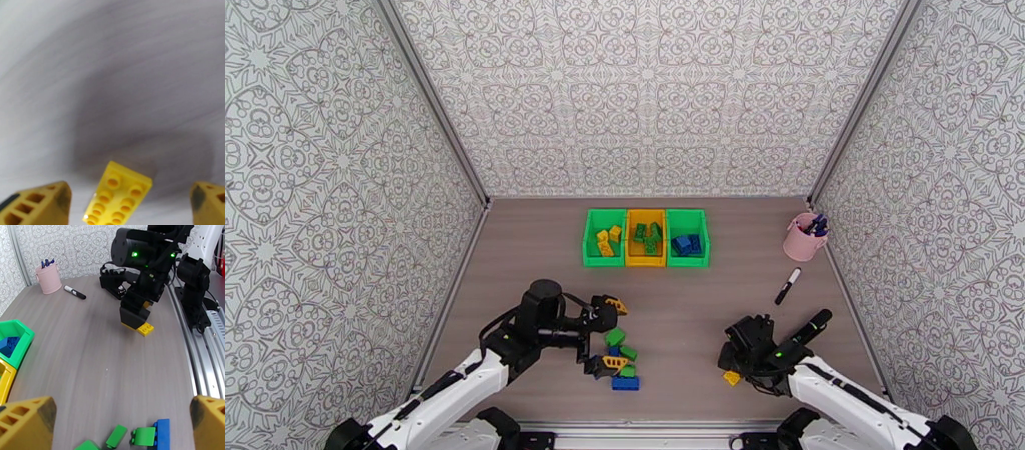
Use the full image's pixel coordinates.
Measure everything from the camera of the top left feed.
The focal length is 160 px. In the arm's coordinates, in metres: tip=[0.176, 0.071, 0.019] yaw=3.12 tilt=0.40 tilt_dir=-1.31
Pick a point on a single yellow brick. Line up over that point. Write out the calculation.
Single yellow brick: pixel (117, 197)
Going straight down, the gripper lands at: (136, 192)
Error right in the picture ~ -0.013 m
Error up in the picture ~ -0.007 m
Picture right, in the arm's axes = (cos(yaw), sin(yaw)) = (cos(3.12), sin(3.12)) = (-1.000, 0.022)
Picture up, in the arm's axes = (-sin(yaw), cos(yaw)) = (-0.022, -1.000)
Move = error right * picture right + error up * picture up = -0.013 * (-1.000, 0.022) + (-0.007) * (-0.022, -1.000) = (0.013, 0.007) m
Target = tip + move = (0.176, 0.071) + (0.013, 0.007) = (0.189, 0.078) m
Distance to move = sqrt(0.013**2 + 0.007**2) = 0.015 m
Lined up already (within 0.02 m)? 0.015 < 0.02, so yes
